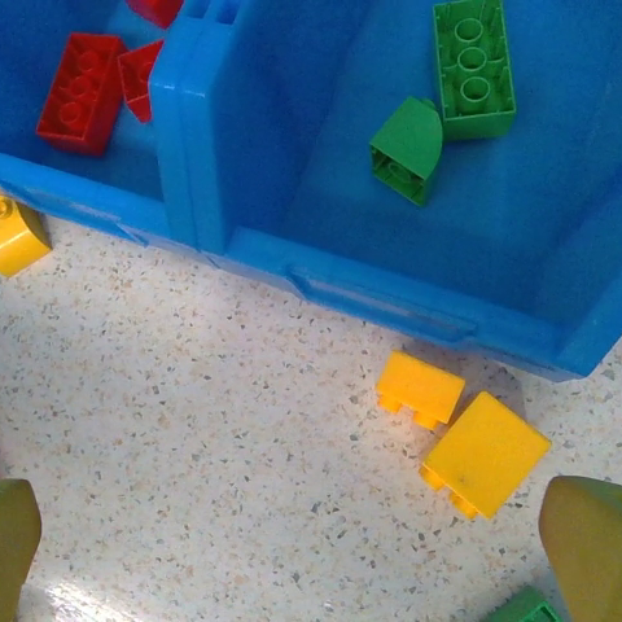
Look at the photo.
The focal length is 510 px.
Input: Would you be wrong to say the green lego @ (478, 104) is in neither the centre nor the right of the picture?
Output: yes
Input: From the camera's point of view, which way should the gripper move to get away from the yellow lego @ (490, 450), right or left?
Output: left
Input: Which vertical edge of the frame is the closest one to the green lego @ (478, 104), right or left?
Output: right
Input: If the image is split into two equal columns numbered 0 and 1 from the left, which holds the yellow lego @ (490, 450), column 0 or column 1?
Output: column 1
